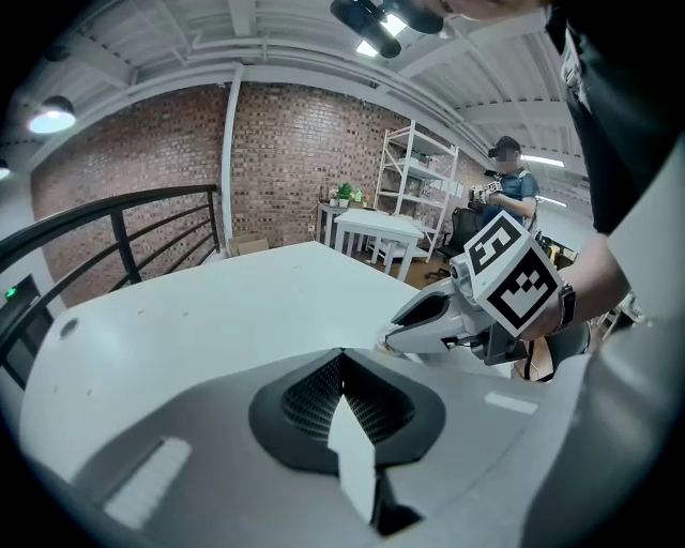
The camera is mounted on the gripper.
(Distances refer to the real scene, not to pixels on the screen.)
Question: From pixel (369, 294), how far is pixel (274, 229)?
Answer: 2.25 m.

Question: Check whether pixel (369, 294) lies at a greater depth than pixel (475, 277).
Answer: Yes.

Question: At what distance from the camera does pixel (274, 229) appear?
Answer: 2.20 m.

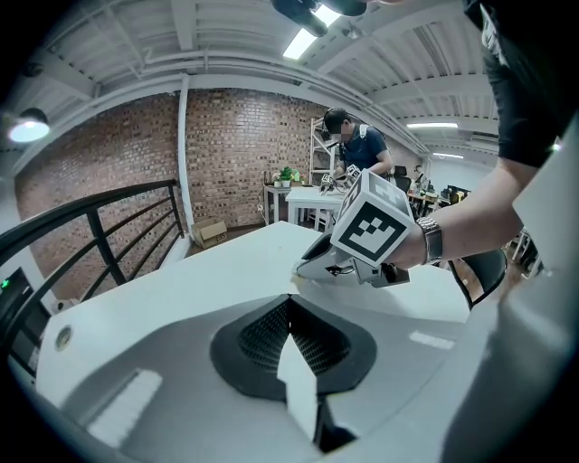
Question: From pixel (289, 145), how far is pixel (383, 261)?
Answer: 2.56 m.

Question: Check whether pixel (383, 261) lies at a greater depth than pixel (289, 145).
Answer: No.

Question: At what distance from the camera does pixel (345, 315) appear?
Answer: 0.18 m.

